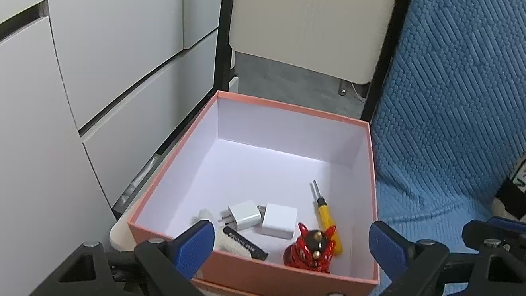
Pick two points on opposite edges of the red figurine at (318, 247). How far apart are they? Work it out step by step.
Real span ≈ 5.4 cm
Endpoints: (294, 243), (333, 250)
Apparent span = √((333 - 294)² + (250 - 243)²) = 40 px
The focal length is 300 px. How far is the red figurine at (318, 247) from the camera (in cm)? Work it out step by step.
Depth = focal length · real span / apparent span = 300 · 5.4 / 40 = 40.5 cm
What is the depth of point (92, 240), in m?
0.516
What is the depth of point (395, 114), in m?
0.558
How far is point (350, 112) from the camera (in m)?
1.713
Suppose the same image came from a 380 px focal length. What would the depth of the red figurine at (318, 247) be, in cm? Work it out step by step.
Depth = focal length · real span / apparent span = 380 · 5.4 / 40 = 51.3 cm
